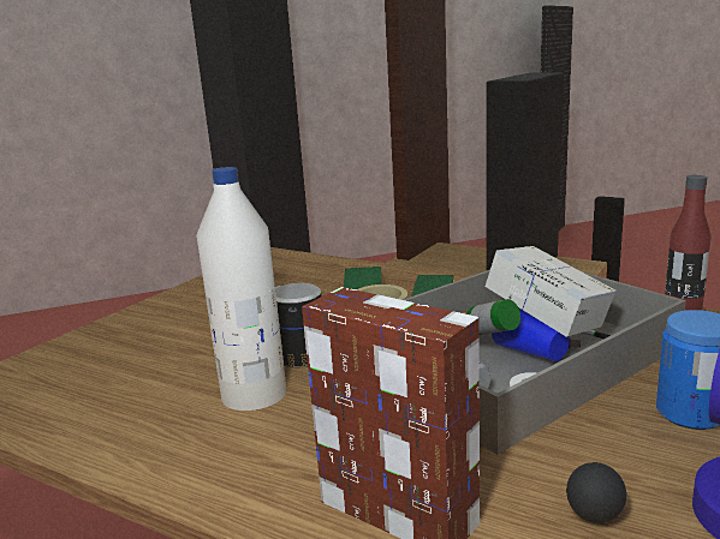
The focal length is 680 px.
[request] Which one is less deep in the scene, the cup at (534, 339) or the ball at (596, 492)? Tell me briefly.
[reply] The ball is closest.
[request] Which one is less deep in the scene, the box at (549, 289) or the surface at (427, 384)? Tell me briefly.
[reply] The surface at (427, 384) is closest.
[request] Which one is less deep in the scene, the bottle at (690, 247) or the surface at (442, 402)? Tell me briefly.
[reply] The surface at (442, 402) is closest.
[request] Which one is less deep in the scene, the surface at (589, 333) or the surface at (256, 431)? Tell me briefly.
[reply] The surface at (256, 431) is closest.
